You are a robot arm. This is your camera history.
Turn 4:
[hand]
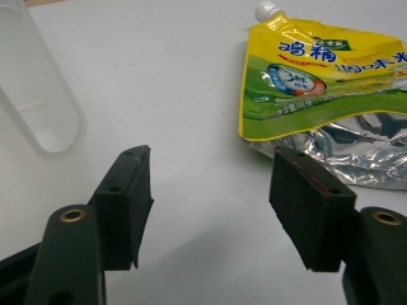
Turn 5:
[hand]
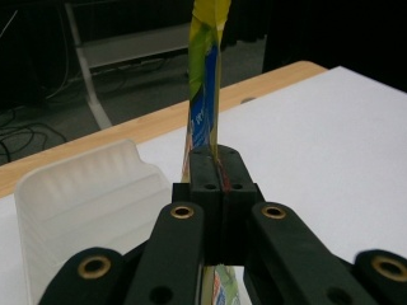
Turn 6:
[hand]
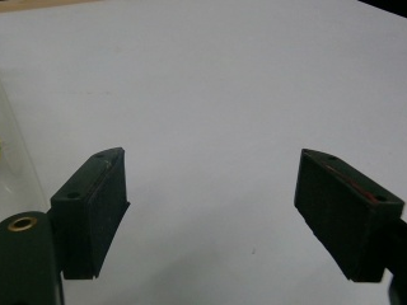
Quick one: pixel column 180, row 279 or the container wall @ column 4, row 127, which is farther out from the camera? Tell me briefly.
The container wall @ column 4, row 127 lies farther out.
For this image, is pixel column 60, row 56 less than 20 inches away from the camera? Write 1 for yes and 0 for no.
1
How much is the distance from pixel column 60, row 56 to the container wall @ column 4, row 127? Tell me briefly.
Roughly 3.9 inches in a straight line.
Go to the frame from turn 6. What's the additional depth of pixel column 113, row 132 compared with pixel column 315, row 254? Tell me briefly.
Something like 1.5 inches.
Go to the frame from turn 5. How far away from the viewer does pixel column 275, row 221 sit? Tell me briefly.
Pixel column 275, row 221 sits about 2.8 inches away.
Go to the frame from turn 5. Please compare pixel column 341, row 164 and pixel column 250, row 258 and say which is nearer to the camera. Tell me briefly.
Pixel column 250, row 258 is the nearer one.
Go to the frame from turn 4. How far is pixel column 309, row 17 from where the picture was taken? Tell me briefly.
About 12.4 inches.
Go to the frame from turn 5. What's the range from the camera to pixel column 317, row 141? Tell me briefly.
Estimated at 17.5 inches.
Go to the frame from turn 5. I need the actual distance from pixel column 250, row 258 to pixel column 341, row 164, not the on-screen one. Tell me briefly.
About 14.9 inches.
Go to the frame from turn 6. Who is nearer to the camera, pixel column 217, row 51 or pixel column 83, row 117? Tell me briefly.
Should be pixel column 83, row 117.
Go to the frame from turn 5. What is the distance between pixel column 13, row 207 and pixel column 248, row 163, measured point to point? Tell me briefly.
Estimated: 12.7 inches.
